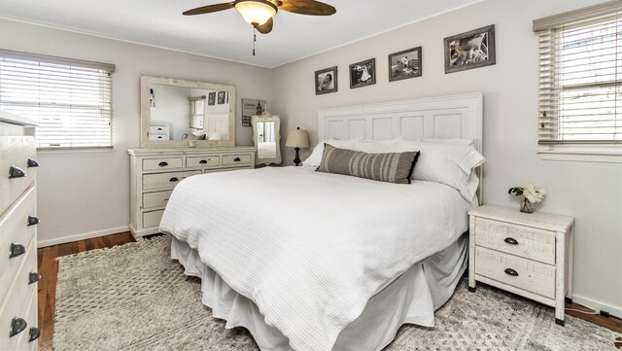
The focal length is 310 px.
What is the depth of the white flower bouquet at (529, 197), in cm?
224.0
